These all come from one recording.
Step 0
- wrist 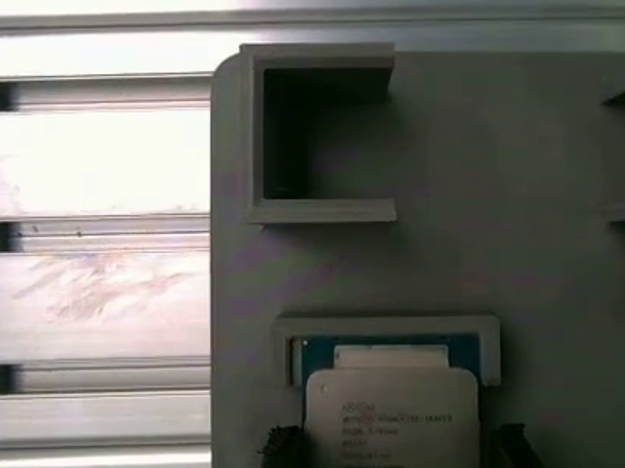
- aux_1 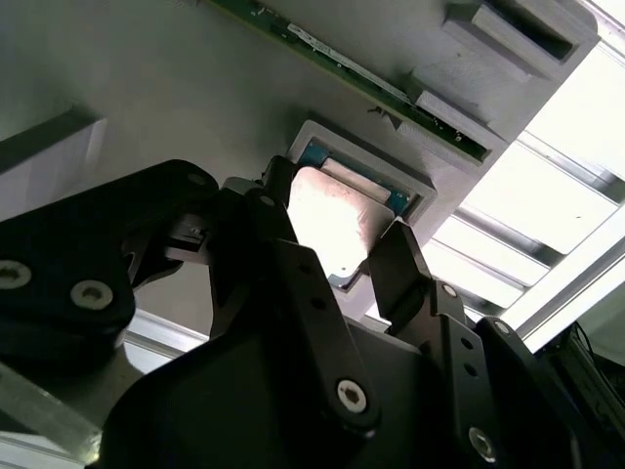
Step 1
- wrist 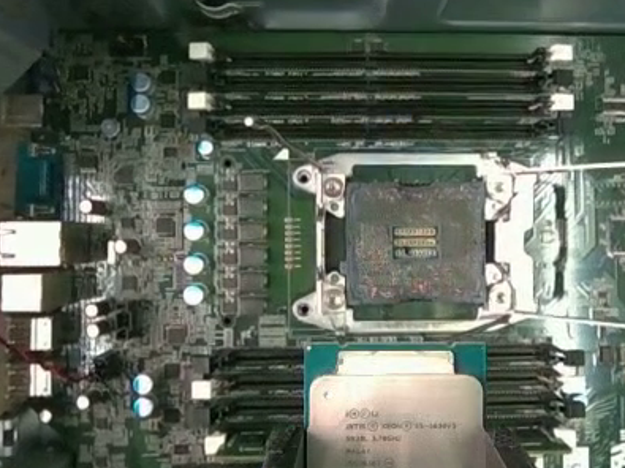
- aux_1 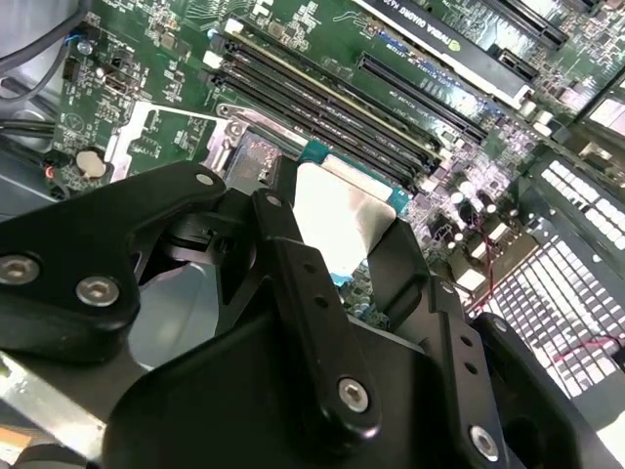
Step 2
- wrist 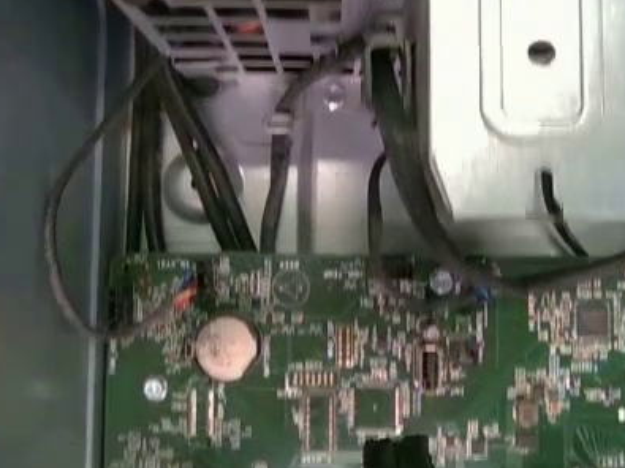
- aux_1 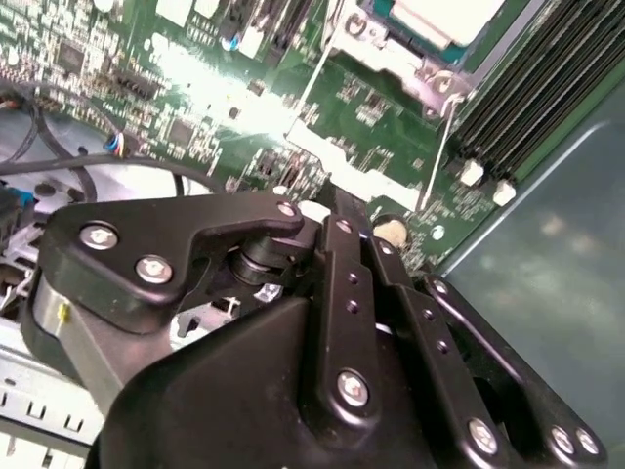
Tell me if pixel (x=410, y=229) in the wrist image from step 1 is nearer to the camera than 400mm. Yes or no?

Yes.

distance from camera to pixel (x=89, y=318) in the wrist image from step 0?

182mm.

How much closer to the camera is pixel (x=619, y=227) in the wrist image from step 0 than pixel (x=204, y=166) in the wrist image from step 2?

55mm.

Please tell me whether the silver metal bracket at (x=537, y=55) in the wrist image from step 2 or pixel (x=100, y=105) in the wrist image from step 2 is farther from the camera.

Pixel (x=100, y=105) in the wrist image from step 2.

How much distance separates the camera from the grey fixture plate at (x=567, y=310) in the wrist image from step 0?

168mm.

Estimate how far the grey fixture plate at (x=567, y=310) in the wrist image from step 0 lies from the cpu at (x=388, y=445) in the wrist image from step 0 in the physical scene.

61mm.

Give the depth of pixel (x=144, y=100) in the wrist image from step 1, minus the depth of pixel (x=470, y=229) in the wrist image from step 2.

43mm.

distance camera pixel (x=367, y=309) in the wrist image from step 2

211mm.

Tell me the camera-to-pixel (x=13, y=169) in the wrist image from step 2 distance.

156mm.

